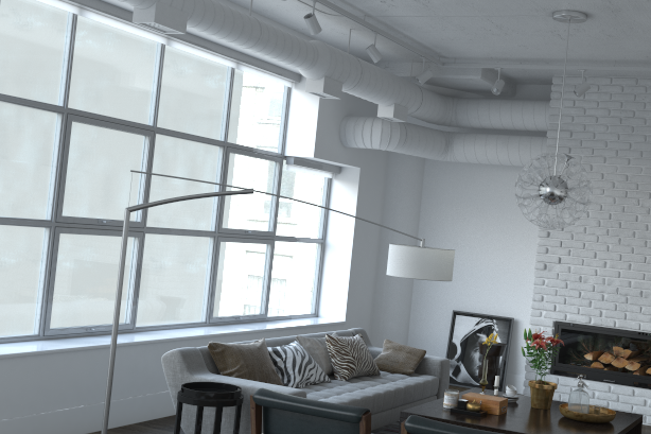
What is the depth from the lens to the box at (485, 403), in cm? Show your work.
Opposite edges: (461, 398), (507, 405)
Actual size parallel to the image plane ≈ 31.5 cm
Size in pixels = √((507 − 461)² + (405 − 398)²) = 47 px
Focal length ≈ 940 px
Depth = focal length × actual size ÷ size in pixels = 940 × 31.5 ÷ 47 = 630.0 cm
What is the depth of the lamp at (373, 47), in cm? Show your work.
Opposite edges: (374, 33), (381, 59)
Actual size parallel to the image plane ≈ 21.9 cm
Size in pixels = √((381 − 374)² + (59 − 33)²) = 27 px
Depth = focal length × actual size ÷ size in pixels = 940 × 21.9 ÷ 27 = 762.4 cm
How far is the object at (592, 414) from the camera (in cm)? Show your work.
Opposite edges: (559, 410), (615, 414)
Actual size parallel to the image plane ≈ 38.8 cm
Size in pixels = √((615 − 559)² + (414 − 410)²) = 56 px
Depth = focal length × actual size ÷ size in pixels = 940 × 38.8 ÷ 56 = 651.3 cm
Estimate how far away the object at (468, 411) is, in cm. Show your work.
Opposite edges: (449, 410), (487, 414)
Actual size parallel to the image plane ≈ 24.8 cm
Size in pixels = √((487 − 449)² + (414 − 410)²) = 38 px
Depth = focal length × actual size ÷ size in pixels = 940 × 24.8 ÷ 38 = 613.5 cm
